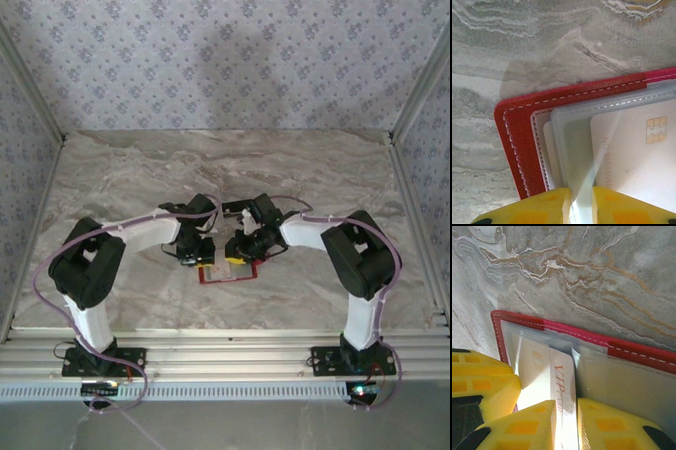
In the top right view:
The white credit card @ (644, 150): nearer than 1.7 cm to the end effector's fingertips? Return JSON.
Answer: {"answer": false}
